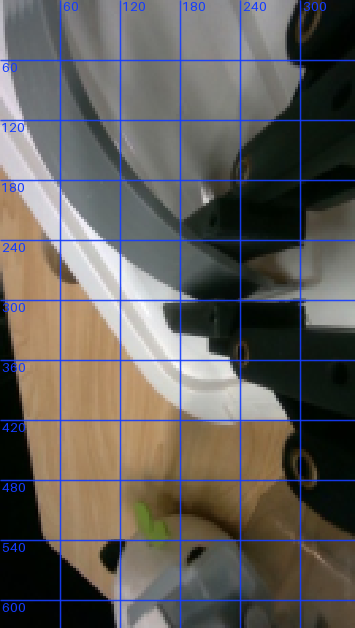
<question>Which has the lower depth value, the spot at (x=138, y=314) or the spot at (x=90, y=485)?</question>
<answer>The spot at (x=138, y=314).</answer>
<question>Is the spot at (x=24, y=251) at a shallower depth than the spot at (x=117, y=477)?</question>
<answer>Yep.</answer>
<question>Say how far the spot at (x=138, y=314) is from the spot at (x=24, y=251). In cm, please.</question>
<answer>Approx. 13.4 cm.</answer>
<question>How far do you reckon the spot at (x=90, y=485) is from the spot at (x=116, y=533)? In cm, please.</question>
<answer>Approx. 7.6 cm.</answer>
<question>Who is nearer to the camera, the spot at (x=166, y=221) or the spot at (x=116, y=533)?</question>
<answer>The spot at (x=166, y=221).</answer>
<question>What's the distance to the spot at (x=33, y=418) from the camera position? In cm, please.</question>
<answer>Approx. 38.4 cm.</answer>
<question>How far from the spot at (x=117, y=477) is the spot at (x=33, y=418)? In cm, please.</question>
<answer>Approx. 13.0 cm.</answer>
